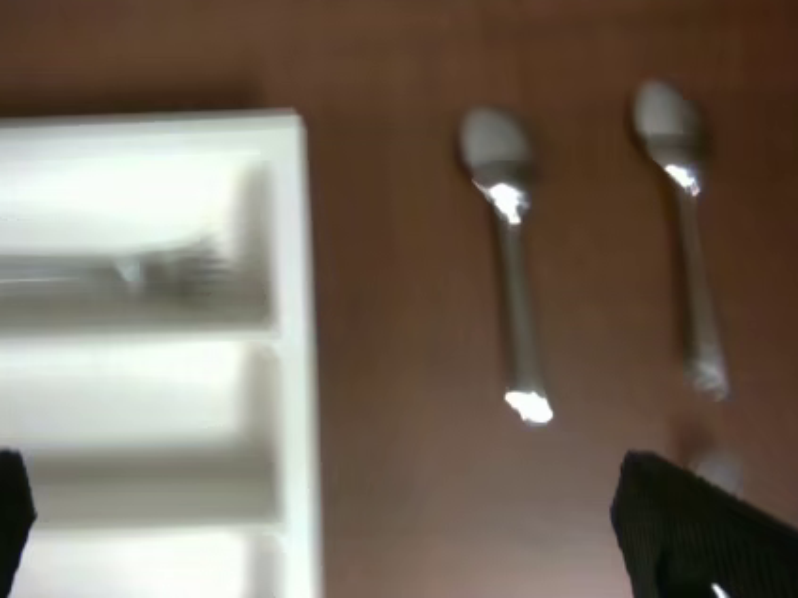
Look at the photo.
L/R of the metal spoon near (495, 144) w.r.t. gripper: Right.
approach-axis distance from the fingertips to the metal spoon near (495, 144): 30cm.
